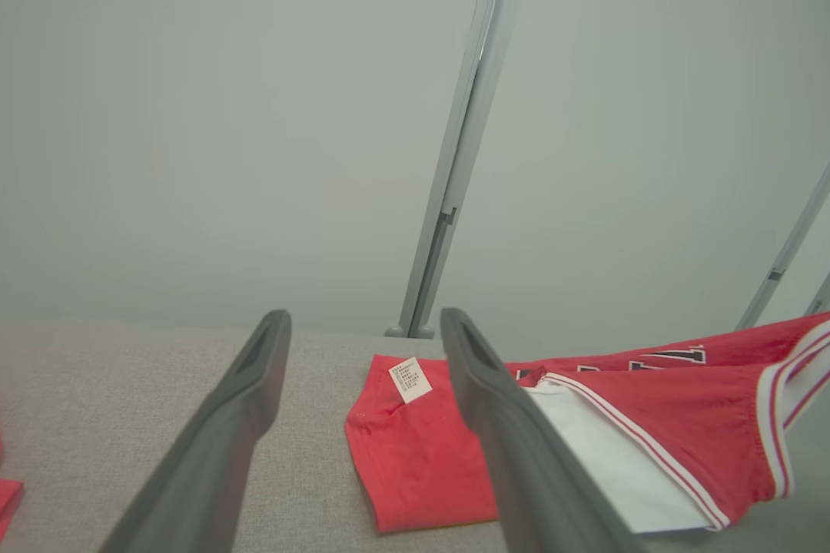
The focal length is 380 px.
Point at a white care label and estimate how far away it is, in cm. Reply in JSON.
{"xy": [407, 375], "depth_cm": 31.9}
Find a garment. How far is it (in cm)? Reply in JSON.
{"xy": [674, 413], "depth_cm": 29.7}
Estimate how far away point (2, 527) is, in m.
0.186
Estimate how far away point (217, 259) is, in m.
0.636
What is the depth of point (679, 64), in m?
0.707
